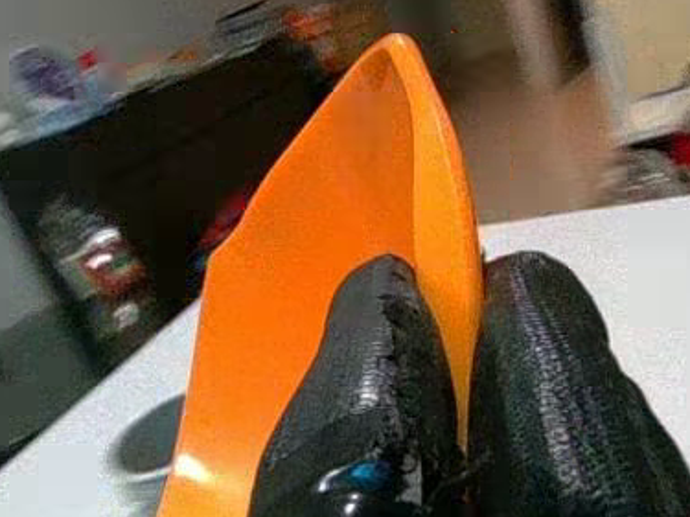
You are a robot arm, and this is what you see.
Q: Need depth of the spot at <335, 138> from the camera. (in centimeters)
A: 15cm.
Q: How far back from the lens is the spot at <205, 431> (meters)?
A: 0.21m.
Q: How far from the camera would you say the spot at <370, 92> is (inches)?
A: 5in.
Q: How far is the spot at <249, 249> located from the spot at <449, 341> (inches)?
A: 5in.
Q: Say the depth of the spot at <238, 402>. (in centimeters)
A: 21cm.
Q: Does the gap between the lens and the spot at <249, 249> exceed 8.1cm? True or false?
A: True.
